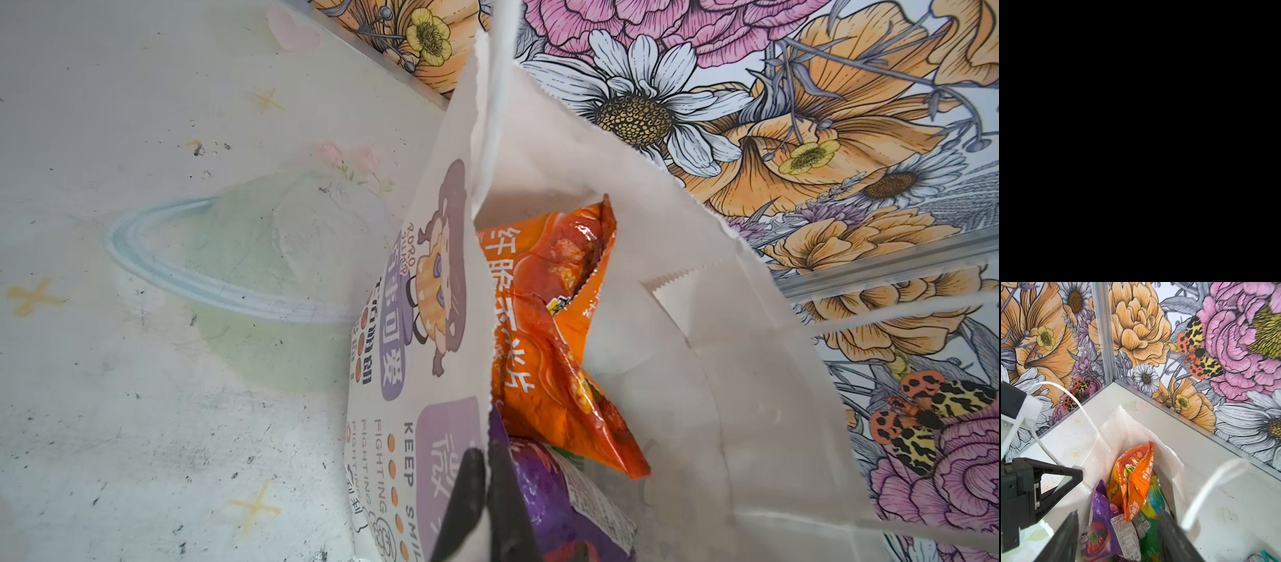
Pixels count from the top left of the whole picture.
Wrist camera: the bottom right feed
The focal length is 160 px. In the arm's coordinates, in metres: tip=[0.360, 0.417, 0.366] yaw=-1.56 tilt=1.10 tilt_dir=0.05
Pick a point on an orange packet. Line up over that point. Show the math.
Orange packet: pixel (1134, 473)
Where the gripper would land: (1125, 539)
Error right in the picture ≈ 0.018 m
Error up in the picture ≈ 0.080 m
Picture right, in the arm's axes = (cos(yaw), sin(yaw)) = (cos(-1.56), sin(-1.56)) = (0.011, -1.000)
Picture up, in the arm's axes = (-sin(yaw), cos(yaw)) = (1.000, 0.011)
Move = error right × picture right + error up × picture up = 0.018 × (0.011, -1.000) + 0.080 × (1.000, 0.011) = (0.080, -0.017) m
Goal = tip + move = (0.360, 0.417) + (0.080, -0.017) = (0.440, 0.400) m
Length of the move = √(0.080² + (-0.017)²) = 0.082 m
Lined up before the move (within 0.02 m)? 0.082 ≥ 0.02, so no
